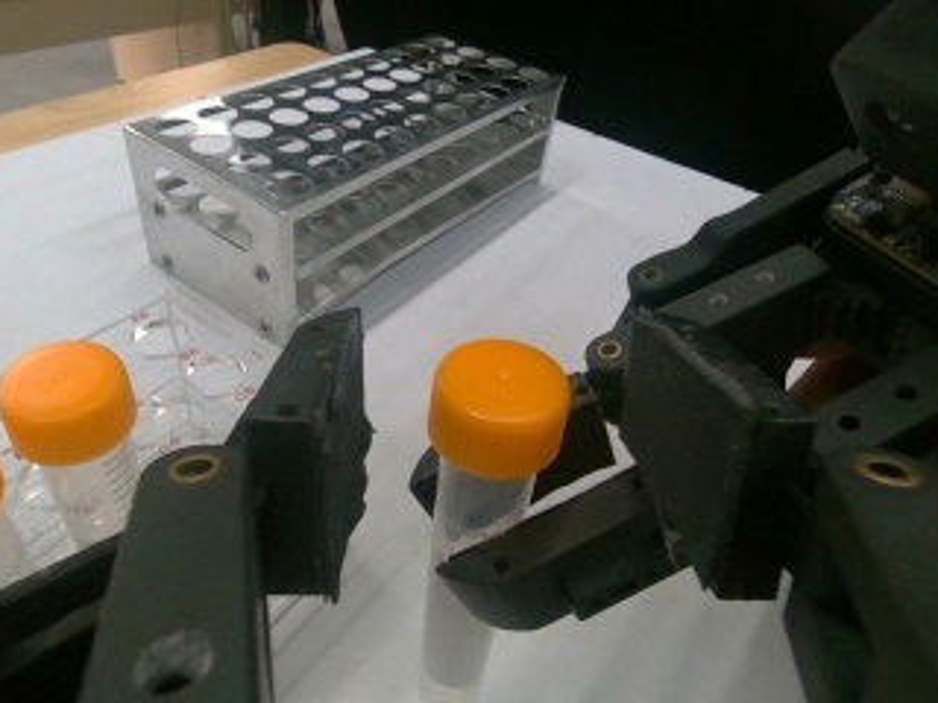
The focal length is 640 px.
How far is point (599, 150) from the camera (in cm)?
49.6
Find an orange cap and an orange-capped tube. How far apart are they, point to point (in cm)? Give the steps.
Orange cap: at (496, 420), depth ≈ 9.0 cm
Orange-capped tube: at (65, 402), depth ≈ 10.6 cm
Gap in the image plane ≈ 7.0 cm
Depth gap = 10.6 − 9.0 = 1.6 cm
Straight-line distance = √(gap in the image plane² + depth gap²) = √(7.0² + 1.6²) = 7.2 cm
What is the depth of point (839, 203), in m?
0.12
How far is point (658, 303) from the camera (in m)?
0.14
